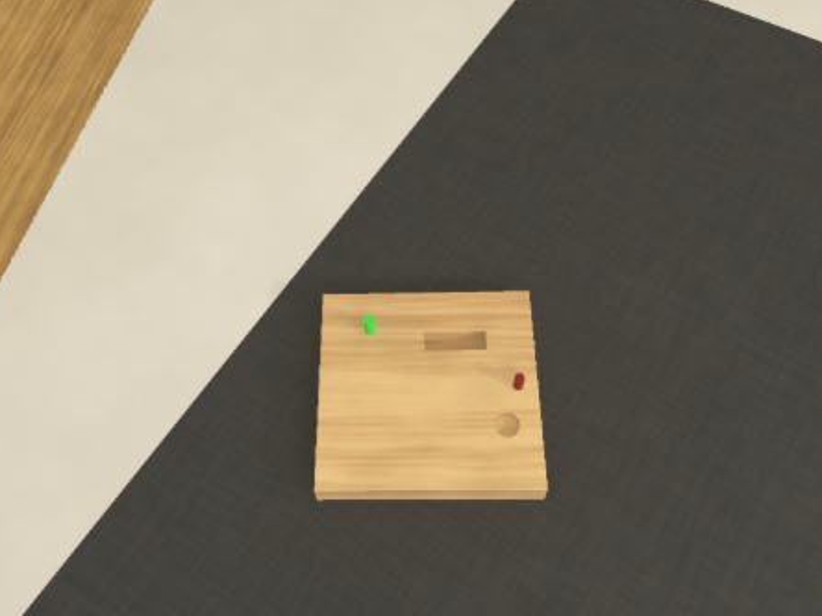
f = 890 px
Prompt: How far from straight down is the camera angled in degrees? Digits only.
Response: 29

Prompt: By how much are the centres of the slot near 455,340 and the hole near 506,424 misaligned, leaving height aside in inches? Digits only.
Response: 1.6

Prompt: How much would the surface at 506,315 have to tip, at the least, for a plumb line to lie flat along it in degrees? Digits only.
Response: 90

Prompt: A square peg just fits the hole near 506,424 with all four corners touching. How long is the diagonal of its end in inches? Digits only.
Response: 0.4

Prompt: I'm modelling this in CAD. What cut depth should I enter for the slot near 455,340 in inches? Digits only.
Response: 0.3

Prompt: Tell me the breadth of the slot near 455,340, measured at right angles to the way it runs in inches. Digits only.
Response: 0.3

